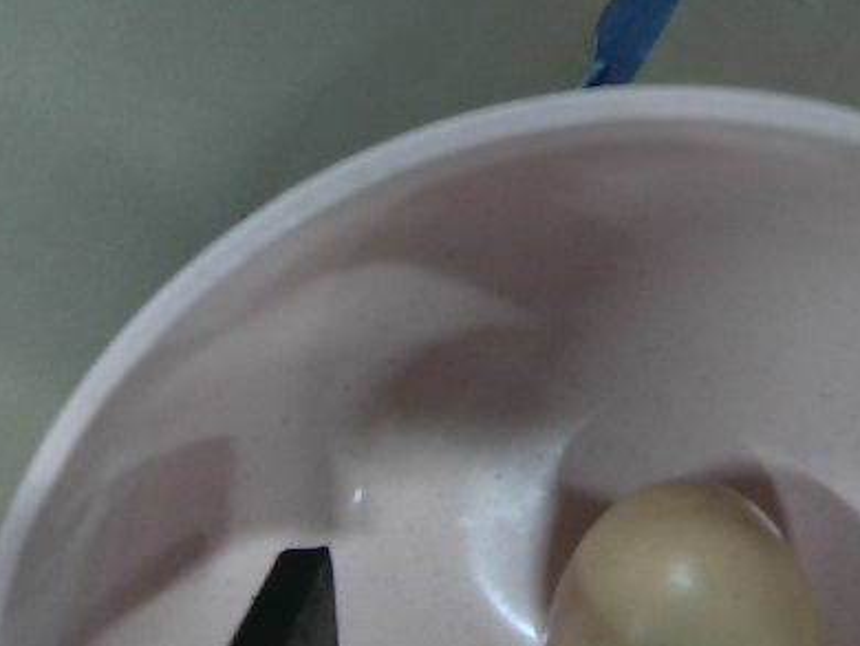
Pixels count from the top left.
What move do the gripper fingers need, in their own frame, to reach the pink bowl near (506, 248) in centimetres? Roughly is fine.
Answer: left 2 cm / up 5 cm / back 0 cm
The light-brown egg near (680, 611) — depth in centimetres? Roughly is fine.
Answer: 15 cm
